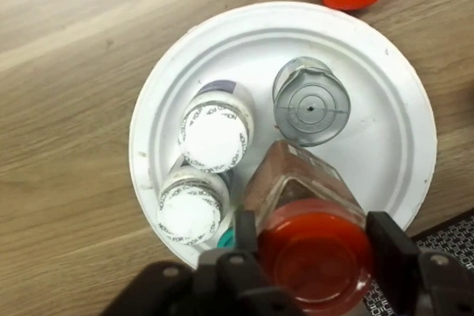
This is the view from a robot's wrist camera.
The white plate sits 0.30 meters from the camera.
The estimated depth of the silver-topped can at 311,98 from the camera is 0.25 meters.
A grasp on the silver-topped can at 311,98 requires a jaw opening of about 0.04 meters.
